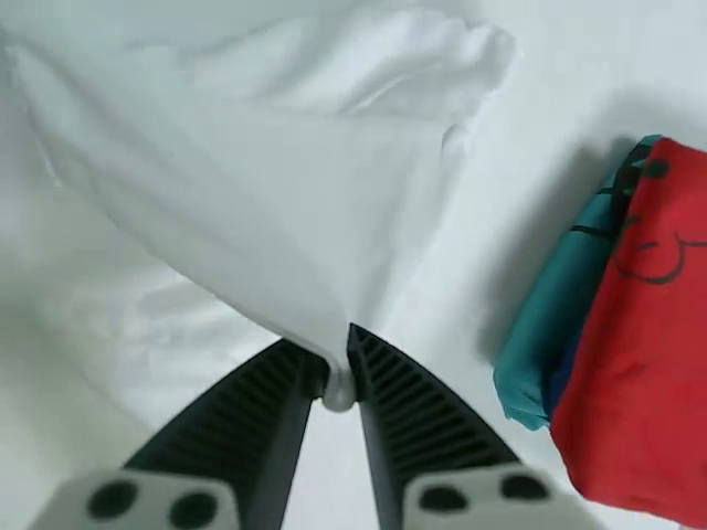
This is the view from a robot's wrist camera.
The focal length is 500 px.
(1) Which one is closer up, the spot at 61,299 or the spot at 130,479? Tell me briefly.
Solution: The spot at 130,479 is closest.
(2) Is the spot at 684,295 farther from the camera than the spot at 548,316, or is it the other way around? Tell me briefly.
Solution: I think the spot at 548,316.
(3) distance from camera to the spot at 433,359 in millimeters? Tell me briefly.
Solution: 248 millimetres.
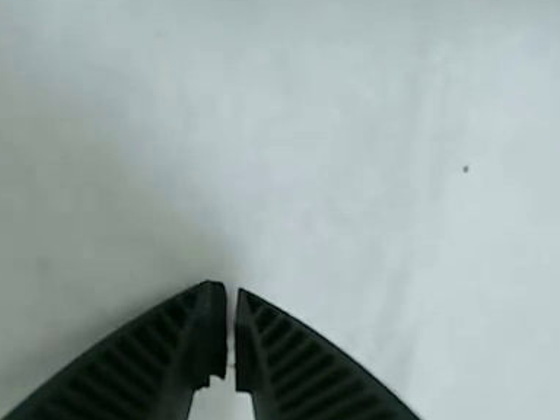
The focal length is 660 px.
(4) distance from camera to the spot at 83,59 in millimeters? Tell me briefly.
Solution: 113 millimetres.
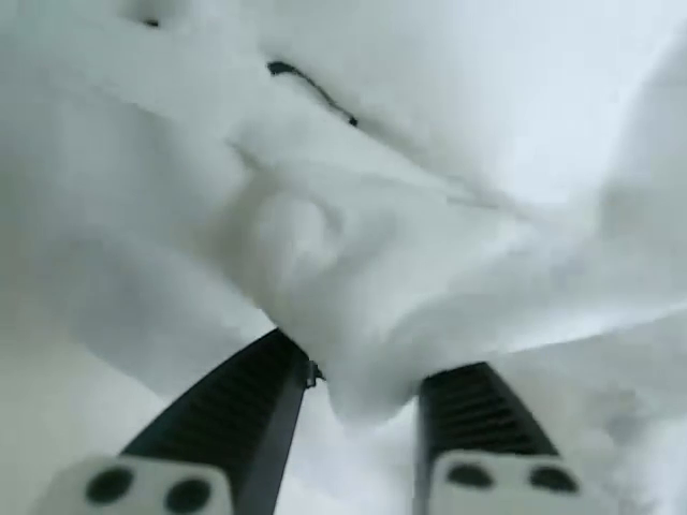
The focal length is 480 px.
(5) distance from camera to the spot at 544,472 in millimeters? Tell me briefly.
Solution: 77 millimetres.
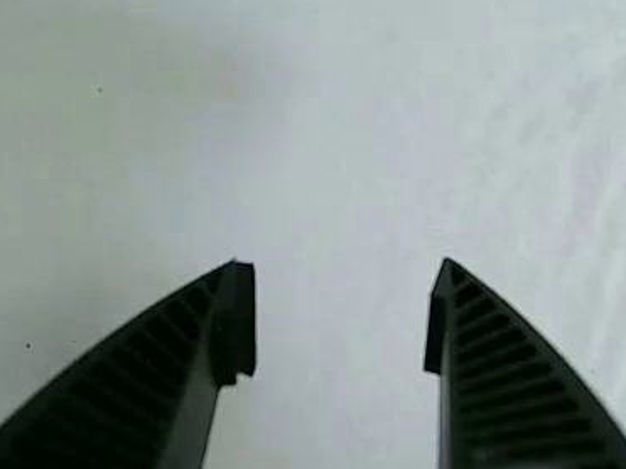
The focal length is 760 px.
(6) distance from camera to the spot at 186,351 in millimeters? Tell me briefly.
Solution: 111 millimetres.
